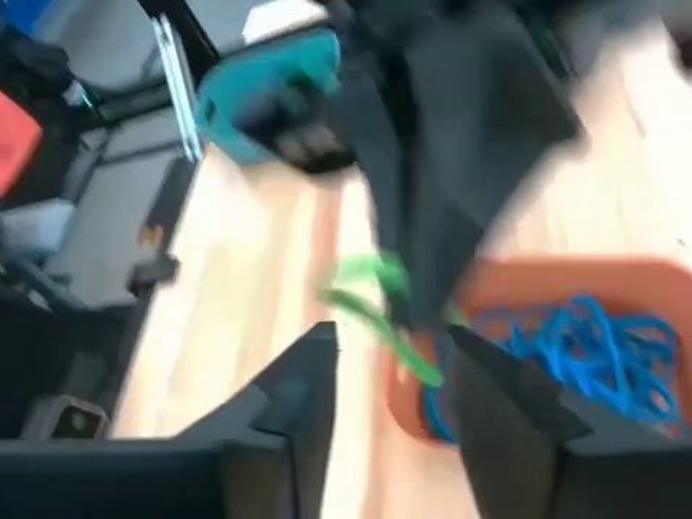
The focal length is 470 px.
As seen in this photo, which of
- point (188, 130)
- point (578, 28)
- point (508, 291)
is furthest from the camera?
point (188, 130)

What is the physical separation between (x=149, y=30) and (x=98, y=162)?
3.534 feet

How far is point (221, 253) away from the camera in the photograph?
1.433 feet

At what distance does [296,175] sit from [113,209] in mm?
1855

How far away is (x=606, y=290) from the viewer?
253mm

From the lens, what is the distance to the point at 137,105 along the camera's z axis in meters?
0.636

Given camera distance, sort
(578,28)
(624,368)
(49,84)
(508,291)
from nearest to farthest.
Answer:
(578,28) → (624,368) → (508,291) → (49,84)

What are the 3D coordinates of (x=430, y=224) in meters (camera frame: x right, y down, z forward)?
(0.023, -0.009, 0.125)

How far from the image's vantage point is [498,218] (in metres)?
0.137

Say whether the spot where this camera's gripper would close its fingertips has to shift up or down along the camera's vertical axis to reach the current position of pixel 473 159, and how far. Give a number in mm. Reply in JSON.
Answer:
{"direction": "up", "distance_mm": 46}

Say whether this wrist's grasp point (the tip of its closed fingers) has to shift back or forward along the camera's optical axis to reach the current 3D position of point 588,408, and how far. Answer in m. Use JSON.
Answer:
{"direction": "back", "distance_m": 0.043}

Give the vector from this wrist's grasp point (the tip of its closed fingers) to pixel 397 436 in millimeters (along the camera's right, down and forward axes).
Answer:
(20, 90, 179)

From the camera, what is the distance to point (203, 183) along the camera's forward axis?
505 millimetres

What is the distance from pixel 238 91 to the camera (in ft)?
1.693

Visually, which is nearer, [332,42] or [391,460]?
[391,460]

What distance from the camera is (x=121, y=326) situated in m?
0.432

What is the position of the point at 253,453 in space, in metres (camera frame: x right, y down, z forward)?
(-0.008, 0.016, 0.038)

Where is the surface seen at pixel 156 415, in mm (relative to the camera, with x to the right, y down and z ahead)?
(-148, 122, 363)

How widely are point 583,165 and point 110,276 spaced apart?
5.930 ft

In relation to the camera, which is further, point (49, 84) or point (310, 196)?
point (49, 84)

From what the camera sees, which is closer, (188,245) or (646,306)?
(646,306)

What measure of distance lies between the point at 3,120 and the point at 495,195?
249.8 centimetres

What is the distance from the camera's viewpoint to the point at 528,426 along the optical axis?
0.214 ft

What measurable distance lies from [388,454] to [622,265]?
0.169m

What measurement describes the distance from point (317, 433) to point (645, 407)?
221 mm

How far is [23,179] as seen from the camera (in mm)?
2046

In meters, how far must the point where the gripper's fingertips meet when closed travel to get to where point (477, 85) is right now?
0.069
